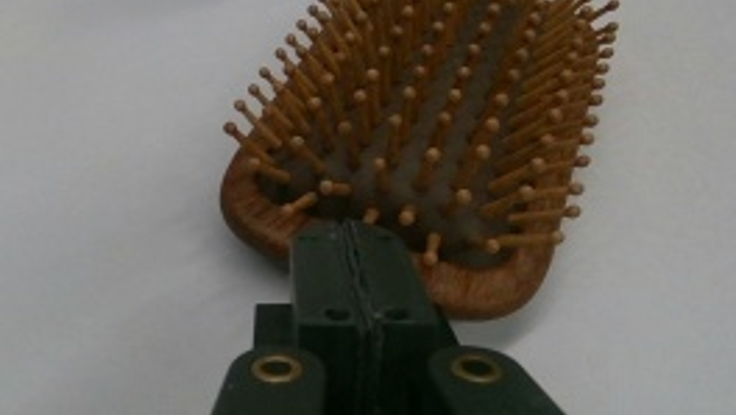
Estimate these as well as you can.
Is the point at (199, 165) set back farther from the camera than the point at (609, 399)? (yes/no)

yes

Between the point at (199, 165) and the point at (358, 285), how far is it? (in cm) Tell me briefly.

Around 10.5 cm.

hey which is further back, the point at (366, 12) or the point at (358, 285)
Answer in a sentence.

That would be the point at (366, 12).

